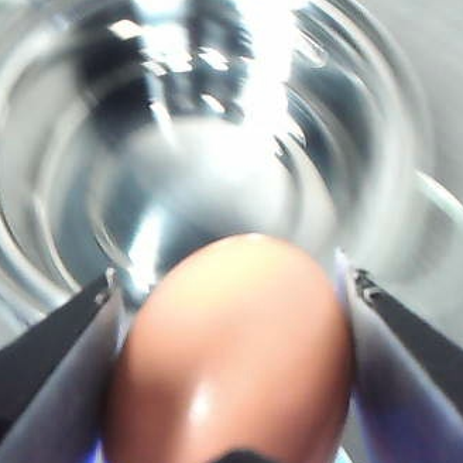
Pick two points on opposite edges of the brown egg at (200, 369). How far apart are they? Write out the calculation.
Physical size ~ 4.1 cm
Edges: (115, 369), (350, 369)
Size in pixels = 350 - 115 = 235 px
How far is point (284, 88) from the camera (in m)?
0.389
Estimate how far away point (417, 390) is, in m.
0.090
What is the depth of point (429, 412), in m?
0.087
